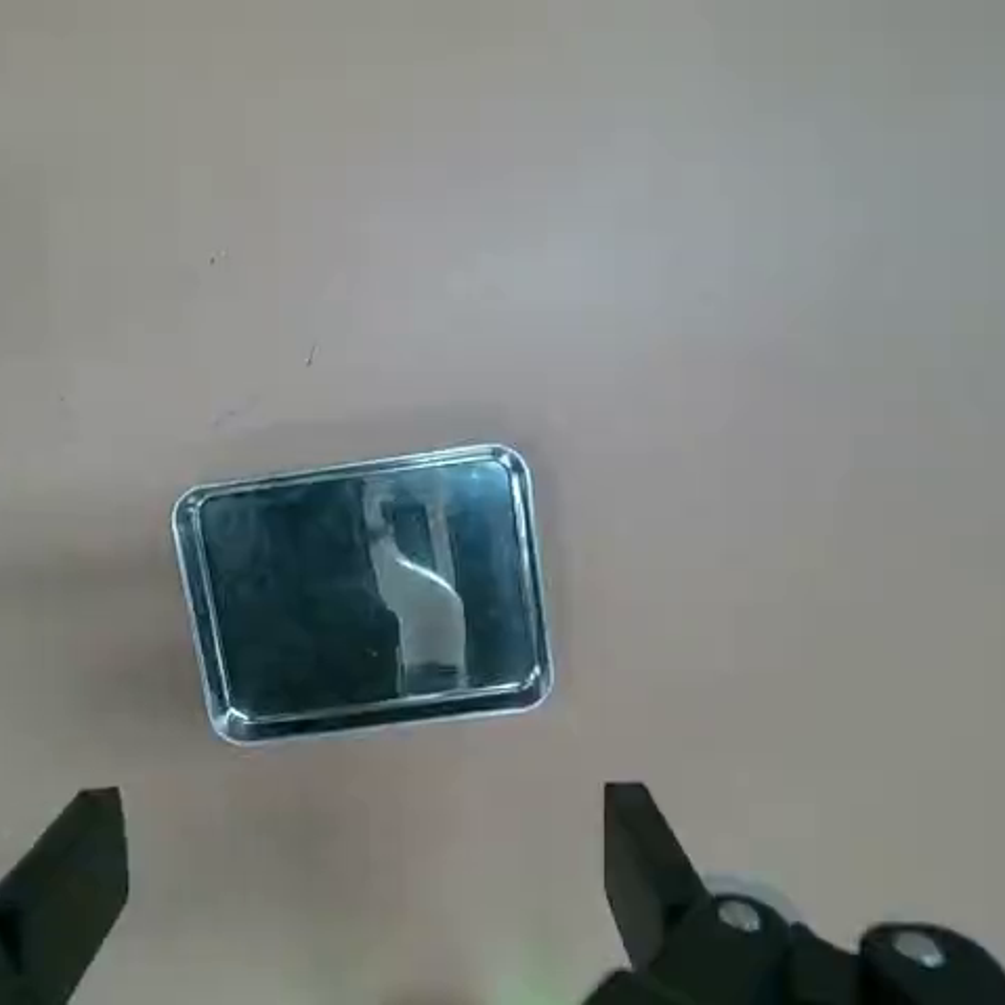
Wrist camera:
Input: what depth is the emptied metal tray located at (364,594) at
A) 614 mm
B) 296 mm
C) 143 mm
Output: A) 614 mm
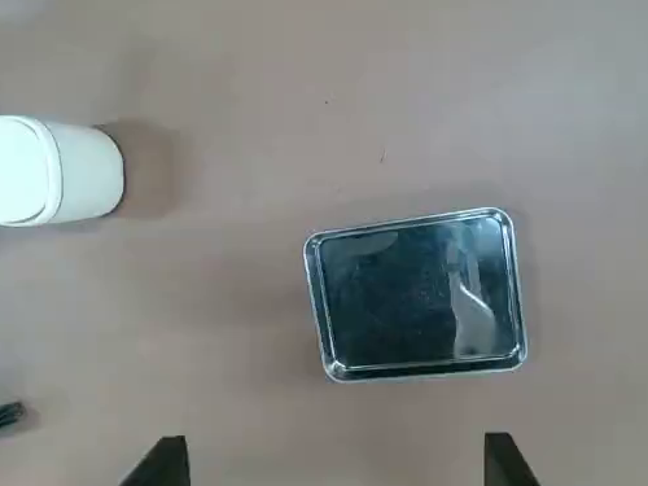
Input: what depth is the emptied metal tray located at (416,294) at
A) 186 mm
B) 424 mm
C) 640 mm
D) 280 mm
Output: C) 640 mm
